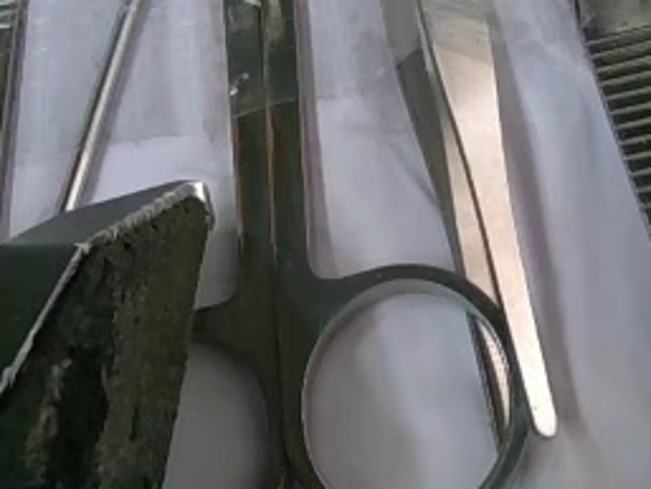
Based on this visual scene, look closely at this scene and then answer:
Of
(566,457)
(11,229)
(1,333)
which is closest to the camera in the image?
(1,333)

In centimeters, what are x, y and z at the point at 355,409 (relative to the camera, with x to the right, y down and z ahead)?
(0.3, 1.6, 9.7)

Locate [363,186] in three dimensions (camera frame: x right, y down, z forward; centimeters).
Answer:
(0.4, -0.6, 10.7)

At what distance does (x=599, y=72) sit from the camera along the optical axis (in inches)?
4.14

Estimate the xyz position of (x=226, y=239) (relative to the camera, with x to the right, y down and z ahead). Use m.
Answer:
(-0.010, -0.001, 0.108)

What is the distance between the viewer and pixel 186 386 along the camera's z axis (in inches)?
3.93

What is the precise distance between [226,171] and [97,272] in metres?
0.03

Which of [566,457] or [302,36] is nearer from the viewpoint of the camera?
[566,457]

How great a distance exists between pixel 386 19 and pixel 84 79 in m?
0.04

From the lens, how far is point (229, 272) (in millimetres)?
106

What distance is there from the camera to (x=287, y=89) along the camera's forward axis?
0.11 m

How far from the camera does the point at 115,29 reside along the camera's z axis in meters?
0.12

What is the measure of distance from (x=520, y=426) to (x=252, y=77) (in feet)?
0.17

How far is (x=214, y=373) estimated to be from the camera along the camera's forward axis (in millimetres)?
102

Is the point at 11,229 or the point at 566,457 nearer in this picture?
the point at 566,457

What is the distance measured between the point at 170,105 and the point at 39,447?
0.190 feet

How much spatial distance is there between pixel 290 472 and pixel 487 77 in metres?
0.05

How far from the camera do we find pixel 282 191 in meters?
0.11

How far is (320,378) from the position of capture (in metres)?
0.10

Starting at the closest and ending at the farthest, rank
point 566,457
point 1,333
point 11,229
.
point 1,333
point 566,457
point 11,229

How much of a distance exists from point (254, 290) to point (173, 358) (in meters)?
0.01

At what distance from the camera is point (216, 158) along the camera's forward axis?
0.11 m

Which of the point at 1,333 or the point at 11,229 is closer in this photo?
the point at 1,333
